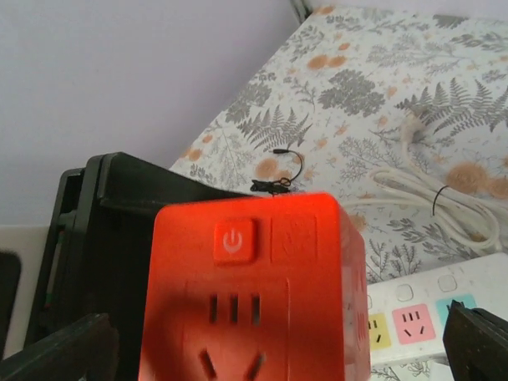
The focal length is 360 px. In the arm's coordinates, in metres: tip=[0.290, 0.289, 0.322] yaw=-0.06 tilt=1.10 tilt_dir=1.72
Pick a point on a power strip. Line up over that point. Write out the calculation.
Power strip: at (426, 294)
Going straight down, the gripper lands at: (287, 331)
Offset right in the image ≈ 0.028 m
Offset up in the image ≈ 0.104 m
Image right, in the arm's axes = (cos(yaw), sin(yaw)) = (cos(-0.06), sin(-0.06)) = (0.998, -0.060)
Image up, in the arm's axes = (-sin(yaw), cos(yaw)) = (0.060, 0.998)
Move = offset right × image right + offset up × image up = 0.028 × (0.998, -0.060) + 0.104 × (0.060, 0.998) = (0.034, 0.102) m
Goal = tip + move = (0.290, 0.289) + (0.034, 0.102) = (0.324, 0.391) m
Length of the move = √(0.034² + 0.102²) = 0.108 m
Already lined up (within 0.02 m)? 0.108 ≥ 0.02, so no
